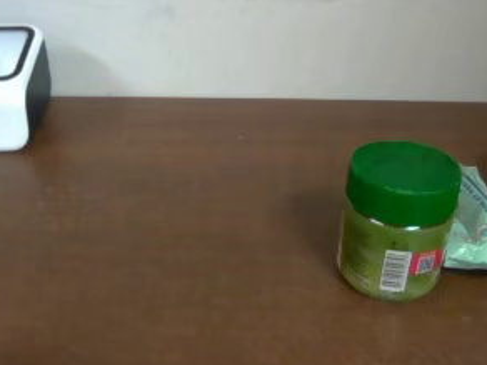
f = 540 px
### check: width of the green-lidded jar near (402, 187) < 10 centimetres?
Yes.

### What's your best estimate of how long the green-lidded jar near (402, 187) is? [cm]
10.2

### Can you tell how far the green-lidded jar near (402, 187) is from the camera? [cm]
30.8

